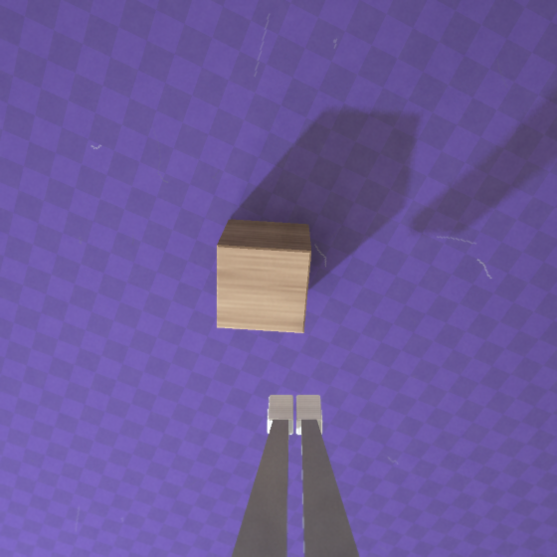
(1) In this image, is the block less than 40 millimetres from the tips of the fingers? Yes or no?
Solution: No.
(2) Estimate the straight-line distance from the gripper tips to the surface at (x=236, y=417). I need it in mm. A rough figure will do. Say it as you would aloud.
Solution: Seventy-five millimetres.
(3) Q: how far are the fingertips from the surface at (x=62, y=386) (mm)? A rough figure will do. Say it as you would aloud.
Solution: One hundred thirty-four millimetres.
